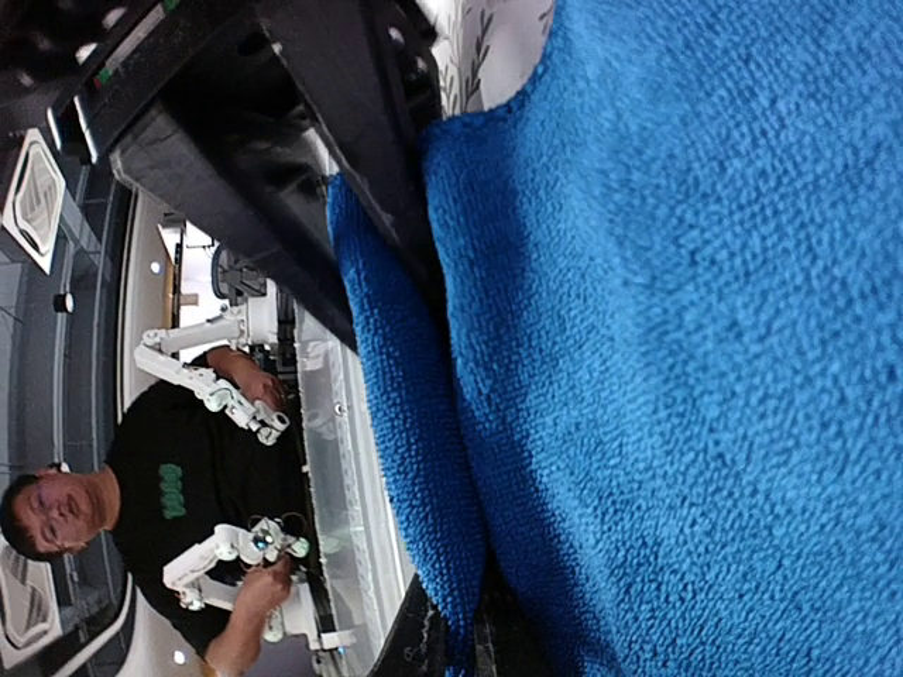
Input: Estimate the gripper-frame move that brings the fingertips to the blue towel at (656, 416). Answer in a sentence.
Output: The blue towel at (656, 416) is 24 mm to the right, 54 mm up and 17 mm back.
